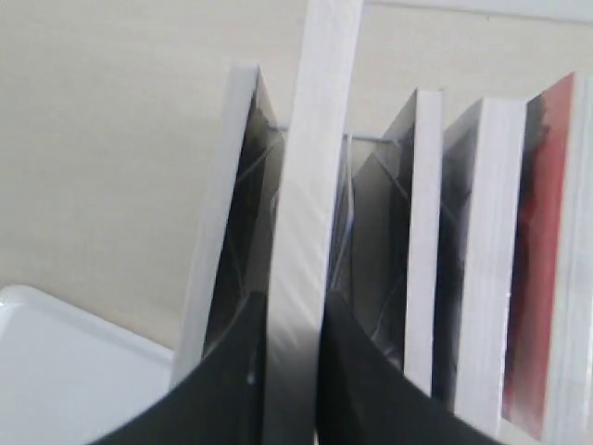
Is distance camera to the blue book at [309, 167] smaller than 4 centimeters? (Y/N)
N
What's the depth to the point at [96, 65]? Report lengths in centimetres.
Roughly 43.6 centimeters from the viewpoint.
For the point at [411, 159] and the point at [358, 150], which is farther from the camera?
The point at [358, 150] is further away.
camera to the point at [404, 52] distance pls
Report lengths in centimetres.
41.9 centimeters or so.
does the point at [212, 304] exceed 10 centimeters in distance from the camera
(Y/N)
Y
Measure the straight-line distance from the blue book at [309, 167] to the point at [358, 150]. Report lengths in centimetres.
~31.4 centimeters
How far is the point at [73, 19] from me, looking through this camera? Report lengths in centimetres.
44.5 centimeters or so.
